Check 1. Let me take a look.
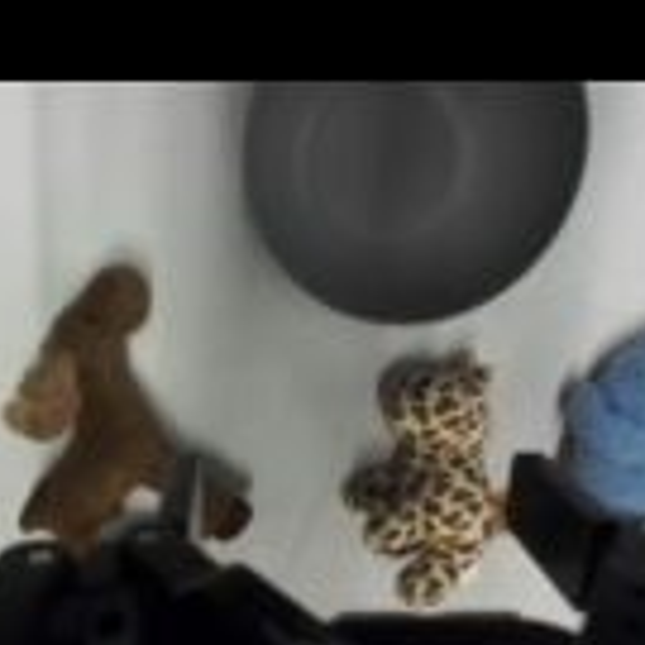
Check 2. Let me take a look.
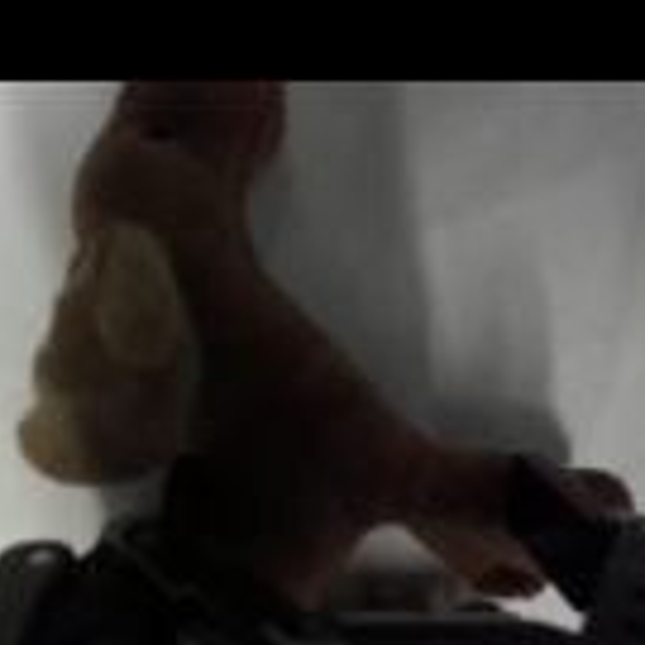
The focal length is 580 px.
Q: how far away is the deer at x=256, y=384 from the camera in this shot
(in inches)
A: 5 inches.
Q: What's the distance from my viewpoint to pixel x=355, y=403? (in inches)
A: 5 inches.
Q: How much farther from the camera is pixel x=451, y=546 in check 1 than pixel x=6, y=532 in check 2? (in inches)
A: 7 inches.
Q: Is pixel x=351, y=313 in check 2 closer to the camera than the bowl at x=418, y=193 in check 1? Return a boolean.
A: True
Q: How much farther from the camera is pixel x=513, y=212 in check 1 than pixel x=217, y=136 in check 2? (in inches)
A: 9 inches.
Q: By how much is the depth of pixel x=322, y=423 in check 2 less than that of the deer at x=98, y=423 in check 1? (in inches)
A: 8 inches.
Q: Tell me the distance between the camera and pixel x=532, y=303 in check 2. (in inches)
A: 7 inches.
